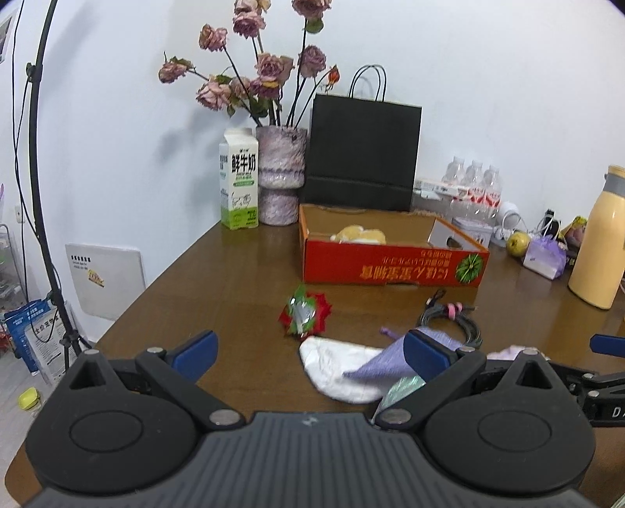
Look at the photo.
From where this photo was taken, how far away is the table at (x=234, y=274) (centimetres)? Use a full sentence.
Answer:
From where the picture was taken, the table at (x=234, y=274) is about 46.3 cm away.
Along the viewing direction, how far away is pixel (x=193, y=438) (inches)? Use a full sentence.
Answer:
From where the picture was taken, pixel (x=193, y=438) is about 1.9 in away.
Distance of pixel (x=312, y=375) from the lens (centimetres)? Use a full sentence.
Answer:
In this image, the depth of pixel (x=312, y=375) is roughly 26.3 cm.
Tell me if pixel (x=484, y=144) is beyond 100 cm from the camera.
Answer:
nope
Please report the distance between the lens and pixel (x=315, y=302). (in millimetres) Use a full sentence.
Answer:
The estimated depth of pixel (x=315, y=302) from the camera is 326 mm.
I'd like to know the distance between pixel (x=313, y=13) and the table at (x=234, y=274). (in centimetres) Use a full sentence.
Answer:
The 3D distance between pixel (x=313, y=13) and the table at (x=234, y=274) comes to 48.4 cm.
